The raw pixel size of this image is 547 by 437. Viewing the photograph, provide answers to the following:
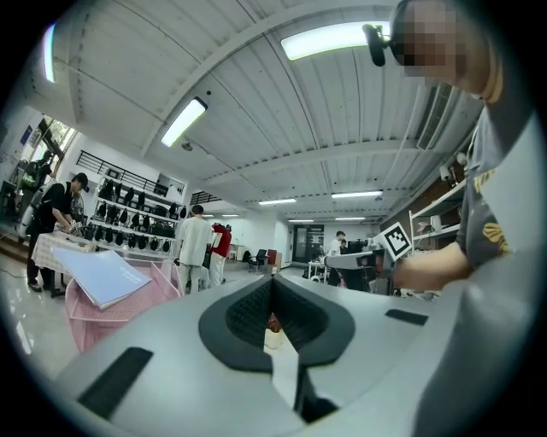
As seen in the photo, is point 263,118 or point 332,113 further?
point 263,118

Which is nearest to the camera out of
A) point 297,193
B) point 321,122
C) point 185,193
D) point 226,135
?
point 321,122

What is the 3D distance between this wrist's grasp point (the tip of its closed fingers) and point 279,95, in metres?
1.85

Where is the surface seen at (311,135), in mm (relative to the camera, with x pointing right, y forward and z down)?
(628, 1769, -1239)

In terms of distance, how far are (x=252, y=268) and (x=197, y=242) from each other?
3.96 meters

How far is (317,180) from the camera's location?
10.069 feet

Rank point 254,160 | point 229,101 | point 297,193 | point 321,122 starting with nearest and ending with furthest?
point 229,101 < point 321,122 < point 254,160 < point 297,193

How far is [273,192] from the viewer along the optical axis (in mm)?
4056

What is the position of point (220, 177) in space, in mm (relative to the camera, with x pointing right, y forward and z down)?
(-1337, 3239, -1007)

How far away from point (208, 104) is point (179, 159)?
1.84 m

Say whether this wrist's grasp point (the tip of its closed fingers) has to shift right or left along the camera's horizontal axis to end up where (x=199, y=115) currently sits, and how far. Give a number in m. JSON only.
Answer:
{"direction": "left", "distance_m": 0.831}

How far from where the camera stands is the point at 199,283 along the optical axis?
6.008 feet

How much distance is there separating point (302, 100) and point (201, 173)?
306.8 cm

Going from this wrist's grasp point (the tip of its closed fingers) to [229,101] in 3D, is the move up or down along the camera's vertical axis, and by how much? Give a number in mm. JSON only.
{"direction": "up", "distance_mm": 1523}

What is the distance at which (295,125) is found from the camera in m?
1.64

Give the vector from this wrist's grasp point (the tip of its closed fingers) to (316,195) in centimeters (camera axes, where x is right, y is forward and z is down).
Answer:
(142.8, 379.6, -67.7)

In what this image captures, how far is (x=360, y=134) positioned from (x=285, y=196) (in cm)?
297.5

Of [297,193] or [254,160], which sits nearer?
[254,160]

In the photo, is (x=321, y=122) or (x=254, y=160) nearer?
(x=321, y=122)

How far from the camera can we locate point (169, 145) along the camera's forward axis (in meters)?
1.61

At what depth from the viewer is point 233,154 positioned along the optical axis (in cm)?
239.7

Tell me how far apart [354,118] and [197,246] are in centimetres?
284.2

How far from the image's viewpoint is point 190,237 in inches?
65.52

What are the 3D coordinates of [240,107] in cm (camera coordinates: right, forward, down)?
(-40.5, 139.4, -143.6)

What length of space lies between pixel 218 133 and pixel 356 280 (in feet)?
8.08

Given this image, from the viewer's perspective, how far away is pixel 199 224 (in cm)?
176.3

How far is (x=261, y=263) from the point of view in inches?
195.47
